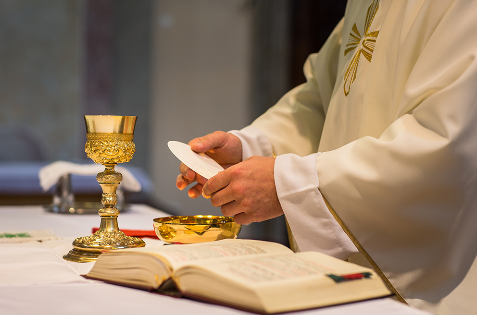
Guess how far the gold paten bowl near [195, 228] is from the lens.
45.5 inches
Tell me: the chalice cup or point [169, 261], which is nearer the camera?
point [169, 261]
Measure the straight-line distance from the gold paten bowl near [195, 228] to the chalice cup near [109, 155].
6.5 inches
Depth to point [271, 191], please.
45.9 inches
